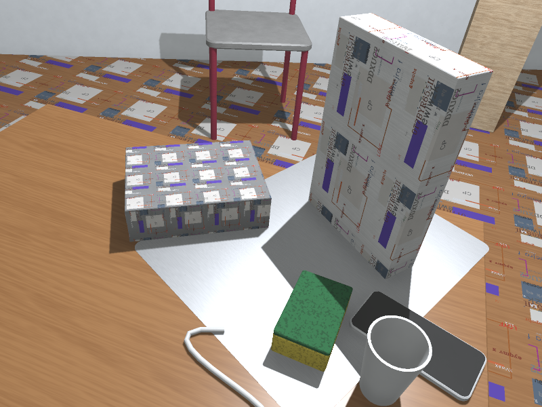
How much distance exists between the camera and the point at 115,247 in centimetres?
65.0

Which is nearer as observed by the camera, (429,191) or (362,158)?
(429,191)

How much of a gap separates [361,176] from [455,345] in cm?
24.8

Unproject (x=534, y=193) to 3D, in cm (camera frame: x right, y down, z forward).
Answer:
(115.1, -4.3, 194.7)

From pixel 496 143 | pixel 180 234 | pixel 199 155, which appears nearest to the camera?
pixel 180 234

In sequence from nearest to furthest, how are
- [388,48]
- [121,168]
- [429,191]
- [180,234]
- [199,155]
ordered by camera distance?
[388,48]
[429,191]
[180,234]
[199,155]
[121,168]

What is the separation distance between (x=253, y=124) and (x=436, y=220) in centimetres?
156.3

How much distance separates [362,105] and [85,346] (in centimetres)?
45.2

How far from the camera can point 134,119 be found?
2.161 m

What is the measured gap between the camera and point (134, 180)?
674mm

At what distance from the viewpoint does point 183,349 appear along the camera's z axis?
0.532m

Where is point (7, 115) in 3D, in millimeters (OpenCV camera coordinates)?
(-1240, -412, 2098)

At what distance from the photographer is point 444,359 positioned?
1.770ft

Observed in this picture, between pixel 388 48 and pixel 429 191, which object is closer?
pixel 388 48

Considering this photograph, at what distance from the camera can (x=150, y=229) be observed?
65.3cm

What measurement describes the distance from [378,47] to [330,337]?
1.128ft

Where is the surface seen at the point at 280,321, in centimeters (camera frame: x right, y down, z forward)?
(1.1, 13.8, 52.5)

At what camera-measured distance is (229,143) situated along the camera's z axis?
0.775 meters

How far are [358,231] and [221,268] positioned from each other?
0.210m

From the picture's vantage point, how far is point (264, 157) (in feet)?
6.564

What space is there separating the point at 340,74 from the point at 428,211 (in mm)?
217

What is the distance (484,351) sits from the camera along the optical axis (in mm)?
563
